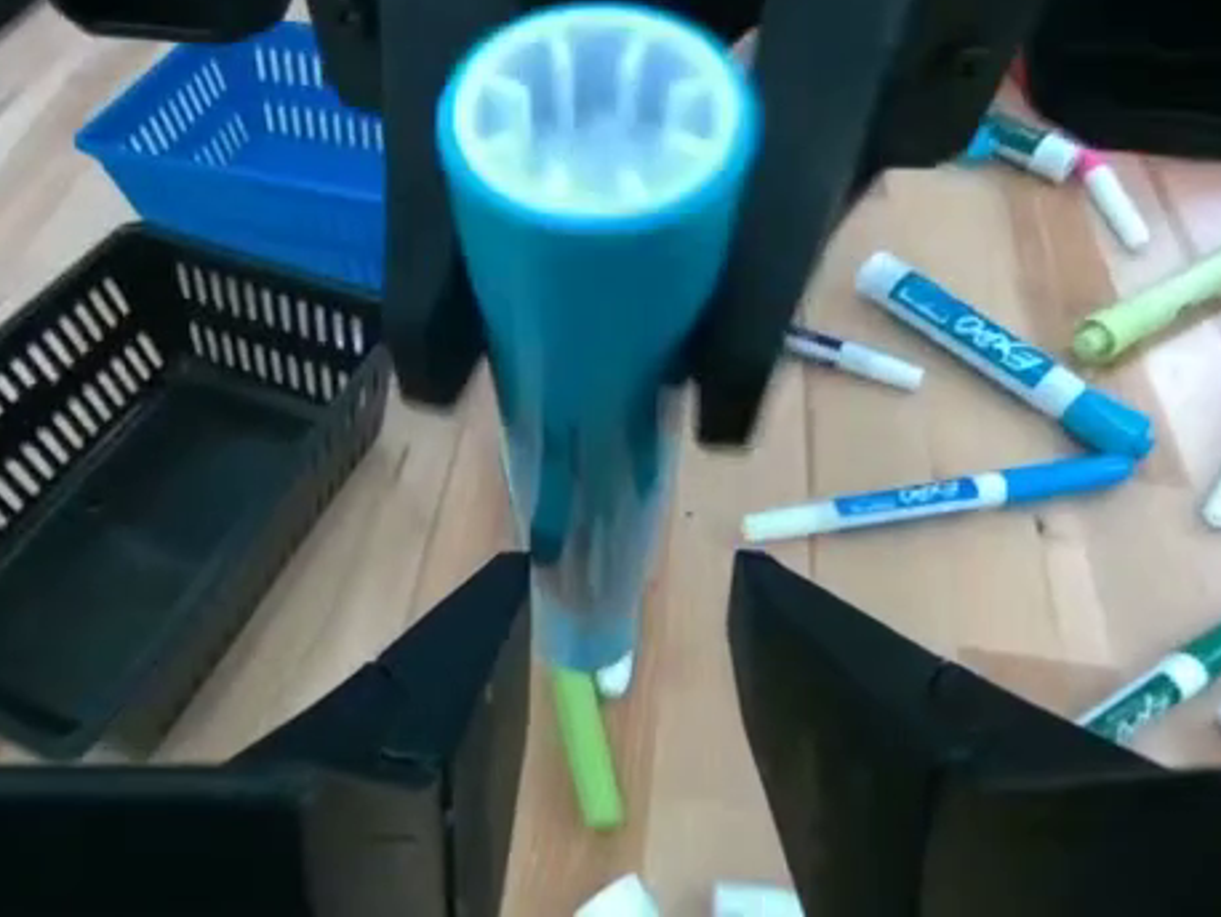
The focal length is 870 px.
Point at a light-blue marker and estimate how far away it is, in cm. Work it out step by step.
Position in the image: (1075, 475)
Edge pixels: (745, 531), (1132, 466)
Apparent size = sqrt((1132 - 745)^2 + (531 - 466)^2) = 392 px
True size ≈ 13.4 cm
Distance = focal length * true size / apparent size = 870 * 13.4 / 392 = 29.7 cm
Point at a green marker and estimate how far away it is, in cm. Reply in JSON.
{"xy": [1206, 659], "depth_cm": 24.5}
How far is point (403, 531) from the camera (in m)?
0.279
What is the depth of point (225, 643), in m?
0.244
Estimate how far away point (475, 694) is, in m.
0.069
